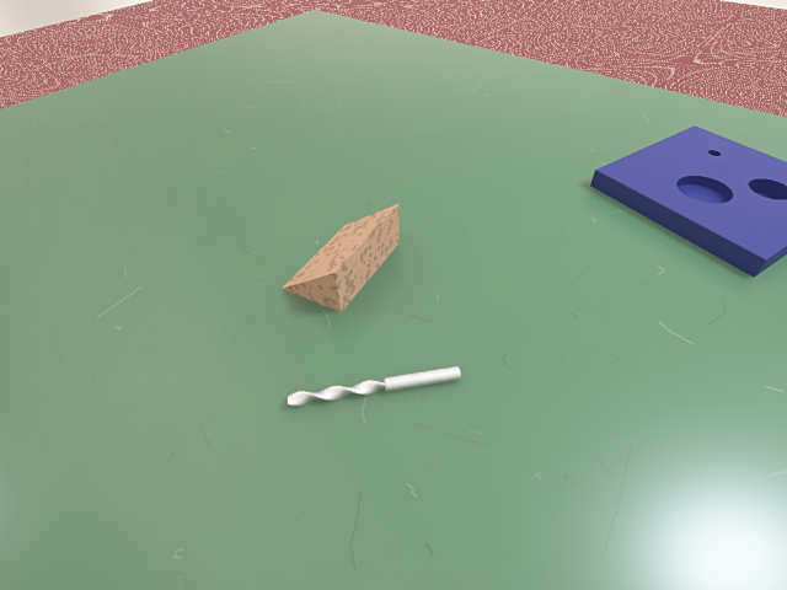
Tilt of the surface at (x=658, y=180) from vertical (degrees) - 90 degrees
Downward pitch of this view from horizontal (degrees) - 45 degrees
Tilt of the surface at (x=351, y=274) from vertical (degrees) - 0 degrees
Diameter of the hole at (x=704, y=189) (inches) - 1.4 inches
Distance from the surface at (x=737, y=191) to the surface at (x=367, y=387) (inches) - 11.1 inches
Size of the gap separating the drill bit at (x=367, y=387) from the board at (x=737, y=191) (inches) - 7.3 inches
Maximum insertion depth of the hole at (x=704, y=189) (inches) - 0.3 inches
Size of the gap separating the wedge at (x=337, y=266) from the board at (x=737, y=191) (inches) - 6.1 inches
